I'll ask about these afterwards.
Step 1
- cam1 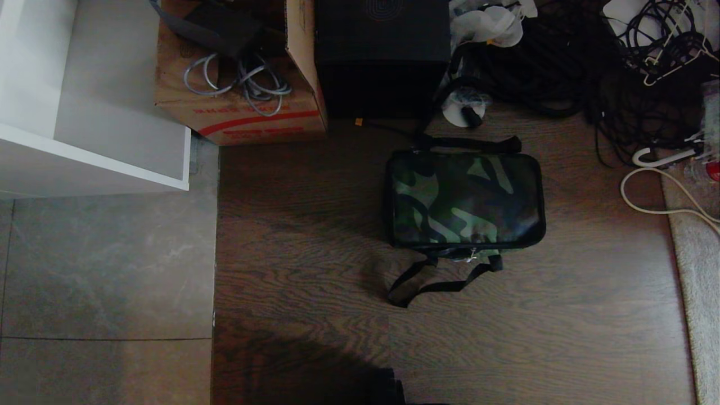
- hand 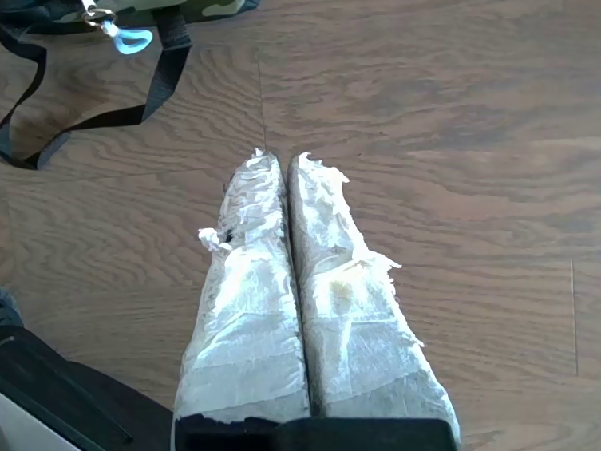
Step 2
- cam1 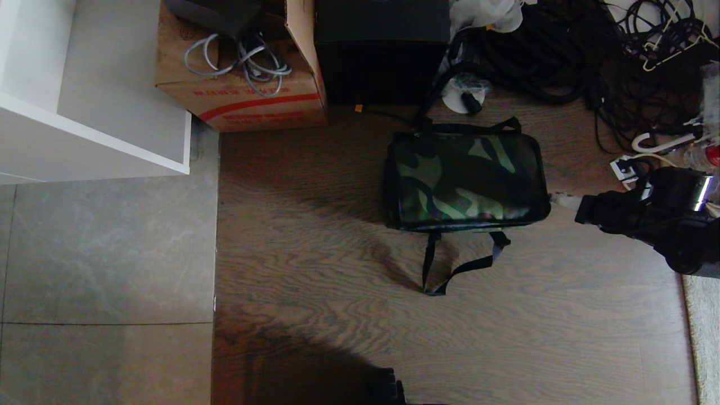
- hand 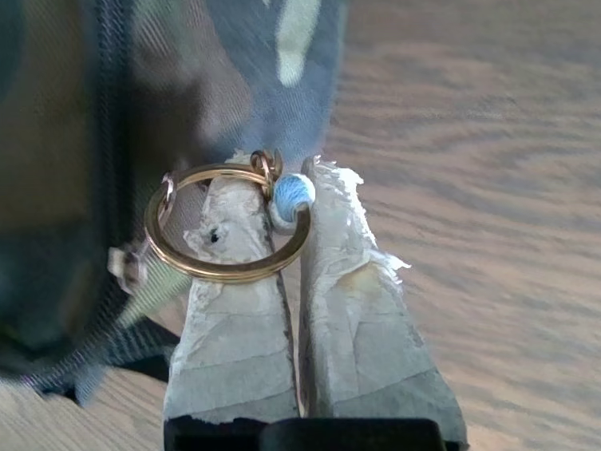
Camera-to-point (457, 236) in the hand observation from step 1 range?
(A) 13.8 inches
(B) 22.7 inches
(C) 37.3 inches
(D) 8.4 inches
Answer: (B) 22.7 inches
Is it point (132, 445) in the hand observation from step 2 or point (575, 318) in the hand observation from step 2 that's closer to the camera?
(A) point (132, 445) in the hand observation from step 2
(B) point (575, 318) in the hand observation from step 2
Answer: (B) point (575, 318) in the hand observation from step 2
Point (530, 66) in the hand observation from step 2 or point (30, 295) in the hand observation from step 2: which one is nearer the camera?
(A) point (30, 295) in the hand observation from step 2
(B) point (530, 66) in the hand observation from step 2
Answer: (A) point (30, 295) in the hand observation from step 2
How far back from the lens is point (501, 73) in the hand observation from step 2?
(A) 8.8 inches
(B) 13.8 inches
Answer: (A) 8.8 inches
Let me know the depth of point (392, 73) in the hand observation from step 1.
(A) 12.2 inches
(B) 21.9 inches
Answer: (B) 21.9 inches
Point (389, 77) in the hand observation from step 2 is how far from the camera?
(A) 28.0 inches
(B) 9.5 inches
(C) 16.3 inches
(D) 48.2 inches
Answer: (B) 9.5 inches
